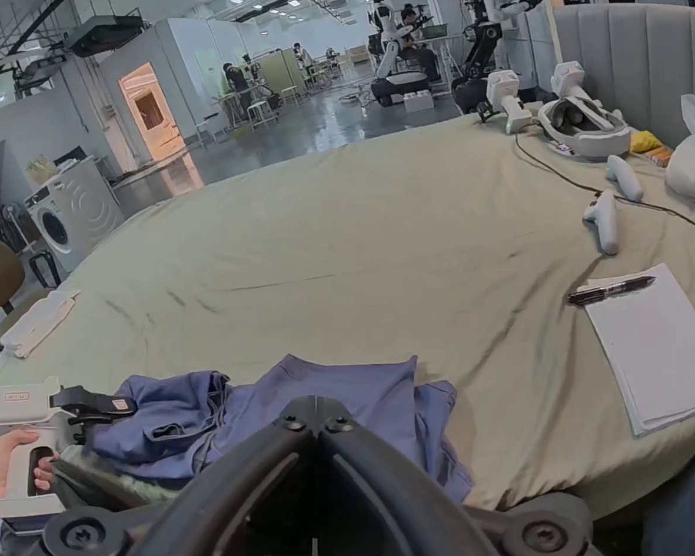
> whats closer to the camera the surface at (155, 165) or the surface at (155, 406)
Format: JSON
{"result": "surface at (155, 406)"}
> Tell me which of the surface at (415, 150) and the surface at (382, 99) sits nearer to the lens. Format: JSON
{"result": "surface at (415, 150)"}
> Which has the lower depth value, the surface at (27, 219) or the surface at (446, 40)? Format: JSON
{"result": "surface at (446, 40)"}
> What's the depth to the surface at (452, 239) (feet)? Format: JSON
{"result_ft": 1.7}
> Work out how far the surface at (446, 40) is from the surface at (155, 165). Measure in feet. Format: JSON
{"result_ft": 19.0}
